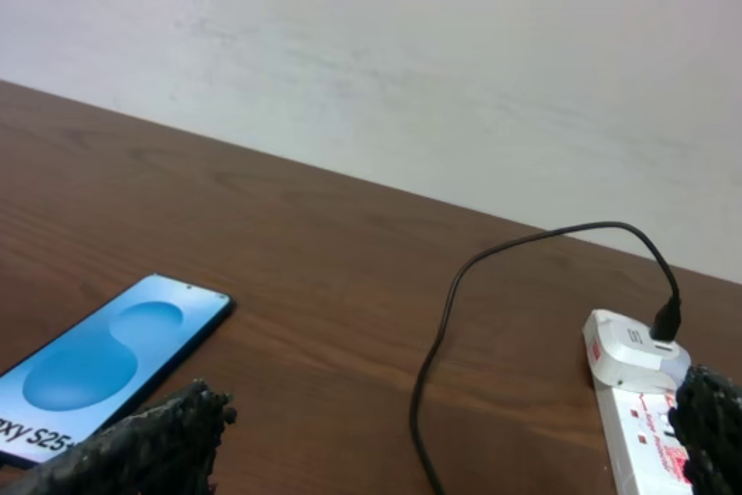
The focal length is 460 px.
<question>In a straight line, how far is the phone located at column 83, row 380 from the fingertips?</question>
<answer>About 10.9 in</answer>
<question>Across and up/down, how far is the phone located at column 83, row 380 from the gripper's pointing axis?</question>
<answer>8.3 in to the left, 4.4 in down</answer>
